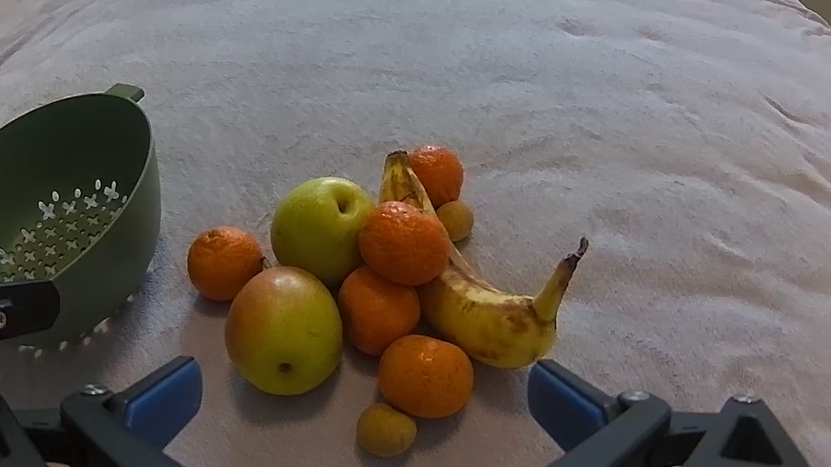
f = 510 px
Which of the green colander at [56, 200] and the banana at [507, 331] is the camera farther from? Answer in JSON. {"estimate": "green colander"}
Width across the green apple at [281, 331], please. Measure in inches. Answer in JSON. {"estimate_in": 2.3}
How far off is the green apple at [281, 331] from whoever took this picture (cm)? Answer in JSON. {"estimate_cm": 23.2}
